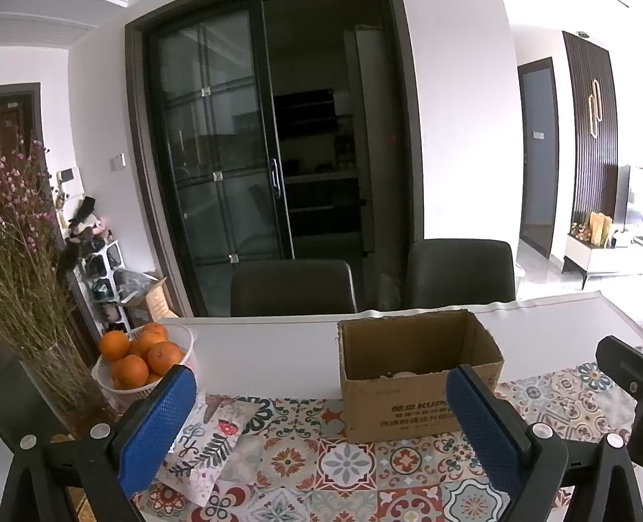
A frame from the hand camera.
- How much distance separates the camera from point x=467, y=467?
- Around 341 mm.
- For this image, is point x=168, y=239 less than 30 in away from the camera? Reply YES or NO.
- NO
